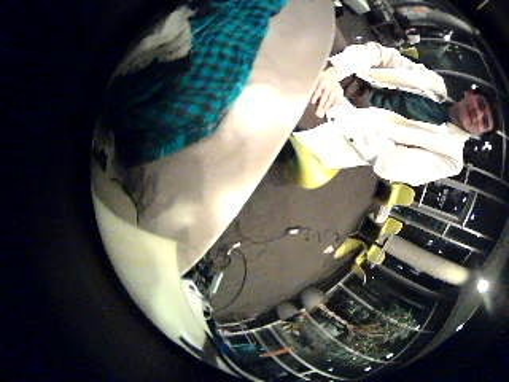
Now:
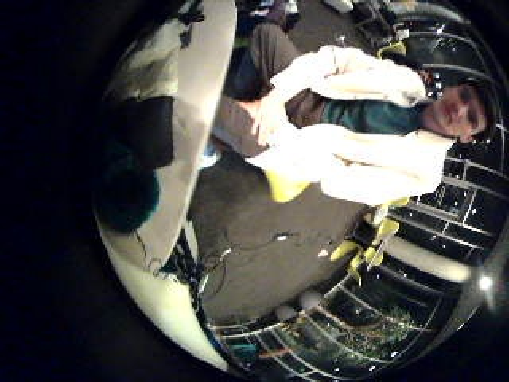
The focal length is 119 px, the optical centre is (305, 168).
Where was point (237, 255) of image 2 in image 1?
[247, 249]
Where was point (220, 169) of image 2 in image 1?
hidden
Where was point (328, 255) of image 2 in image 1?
[333, 252]
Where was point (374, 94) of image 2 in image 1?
[412, 89]
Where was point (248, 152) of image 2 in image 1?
[304, 124]
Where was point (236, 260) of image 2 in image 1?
[244, 254]
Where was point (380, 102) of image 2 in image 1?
[418, 96]
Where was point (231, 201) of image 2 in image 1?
hidden
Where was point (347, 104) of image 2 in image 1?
[388, 94]
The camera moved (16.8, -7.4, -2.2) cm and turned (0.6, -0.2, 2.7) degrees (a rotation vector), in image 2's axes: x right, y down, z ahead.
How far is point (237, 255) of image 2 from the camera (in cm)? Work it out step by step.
Same point in image 1: (247, 249)
Lens distortion: too large to triangulate
Estimated depth ~ 92.2 cm
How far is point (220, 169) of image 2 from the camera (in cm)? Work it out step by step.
Same point in image 1: hidden, so can't triangulate
Estimated depth ~ 76.5 cm
